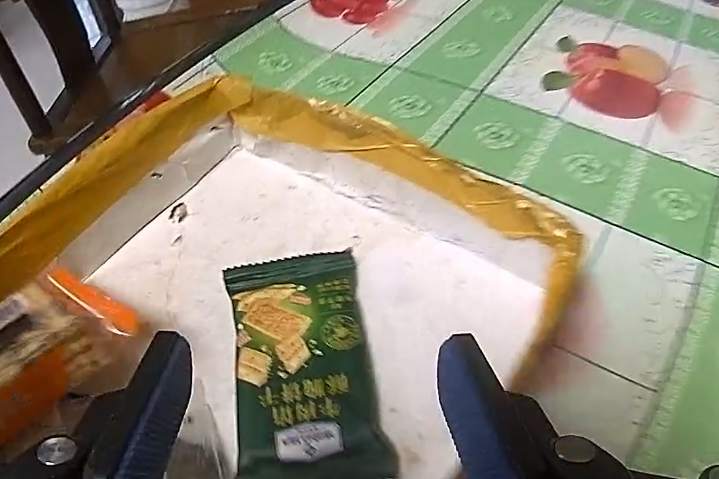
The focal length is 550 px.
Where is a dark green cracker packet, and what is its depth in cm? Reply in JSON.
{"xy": [308, 430], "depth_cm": 16.5}
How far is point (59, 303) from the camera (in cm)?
18.2
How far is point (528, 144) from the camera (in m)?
0.256
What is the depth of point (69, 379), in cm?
17.4
